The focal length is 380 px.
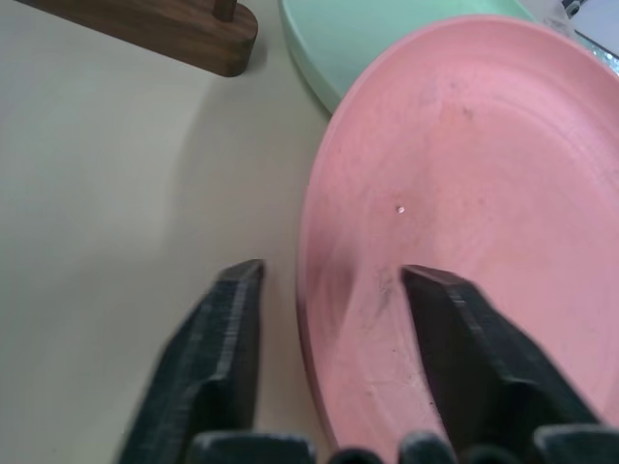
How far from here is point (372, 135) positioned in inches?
4.99

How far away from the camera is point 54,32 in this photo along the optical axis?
138 millimetres

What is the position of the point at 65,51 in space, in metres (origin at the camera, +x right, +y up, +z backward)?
(-0.087, 0.066, -0.137)

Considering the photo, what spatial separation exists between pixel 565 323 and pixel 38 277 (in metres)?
0.187

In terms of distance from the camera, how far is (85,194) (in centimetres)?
11.9

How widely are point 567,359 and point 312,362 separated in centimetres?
11.9

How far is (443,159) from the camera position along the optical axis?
147 mm

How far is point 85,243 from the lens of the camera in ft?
0.372

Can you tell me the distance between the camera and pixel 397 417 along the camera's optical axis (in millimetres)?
114

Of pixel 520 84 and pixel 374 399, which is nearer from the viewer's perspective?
pixel 374 399

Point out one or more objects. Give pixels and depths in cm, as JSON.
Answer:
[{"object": "pink plate", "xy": [485, 173], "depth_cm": 15.5}]

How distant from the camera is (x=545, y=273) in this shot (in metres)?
0.155

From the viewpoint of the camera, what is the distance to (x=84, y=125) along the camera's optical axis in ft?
0.423

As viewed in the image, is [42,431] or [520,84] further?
[520,84]

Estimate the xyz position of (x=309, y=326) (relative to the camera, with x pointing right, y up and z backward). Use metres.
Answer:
(0.001, -0.021, -0.087)

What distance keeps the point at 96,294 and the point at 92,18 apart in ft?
0.346

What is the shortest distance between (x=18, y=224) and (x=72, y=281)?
0.023 meters
